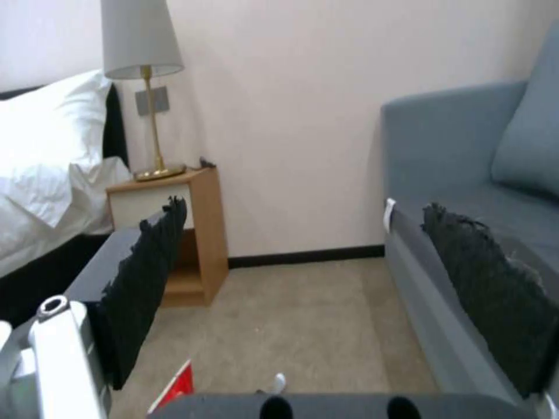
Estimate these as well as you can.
Input: Camera distance of the spot at pixel (496, 105)? No need to be exact. Say it as you would aloud.
Output: One hundred ten centimetres.
Input: Which of the spot at pixel (49, 216) and the spot at pixel (332, 149) is at the greater distance from the camera?
Output: The spot at pixel (332, 149).
Input: Which is nearest the camera out of the spot at pixel (314, 202) and the spot at pixel (220, 304)?
Output: The spot at pixel (220, 304).
Input: How much distance separates the camera from the spot at pixel (359, 49)? No need to be exact. Say it as you would aloud.
Output: One hundred thirty-one centimetres.
Input: Find the distance between the spot at pixel (350, 212) and the camera. No need to be exact. Say it as you would aloud.
Output: One hundred forty-four centimetres.
Input: Please give distance of the spot at pixel (350, 212) from the spot at pixel (49, 216). No need to be exact. Say it as you would aloud.
Output: One hundred twenty-three centimetres.
